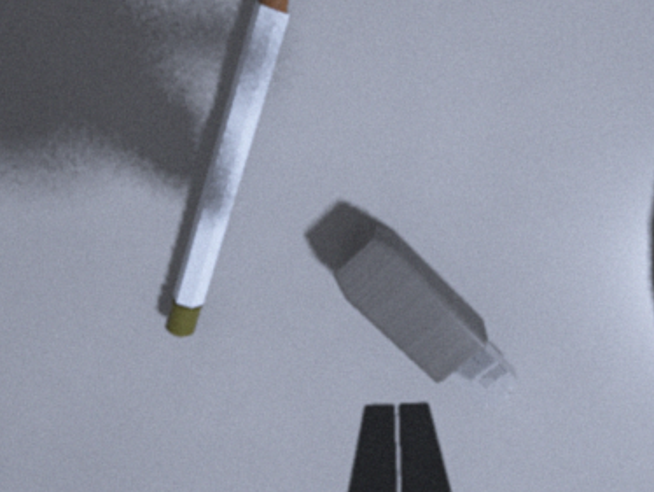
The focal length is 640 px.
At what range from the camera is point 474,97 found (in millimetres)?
143

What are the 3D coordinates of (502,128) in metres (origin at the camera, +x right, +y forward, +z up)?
(0.041, 0.144, 0.027)

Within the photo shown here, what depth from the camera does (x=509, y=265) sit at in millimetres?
156

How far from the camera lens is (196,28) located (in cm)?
14.5

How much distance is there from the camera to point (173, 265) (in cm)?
16.6

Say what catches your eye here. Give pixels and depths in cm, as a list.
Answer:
- pencil (231,147): 14.6 cm
- plug (422,316): 14.8 cm

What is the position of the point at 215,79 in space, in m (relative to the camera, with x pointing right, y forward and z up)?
(-0.024, 0.149, 0.037)

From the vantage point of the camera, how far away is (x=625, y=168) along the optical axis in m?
0.144

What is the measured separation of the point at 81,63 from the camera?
15.1 cm

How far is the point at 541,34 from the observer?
13.6 cm

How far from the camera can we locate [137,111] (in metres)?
0.153
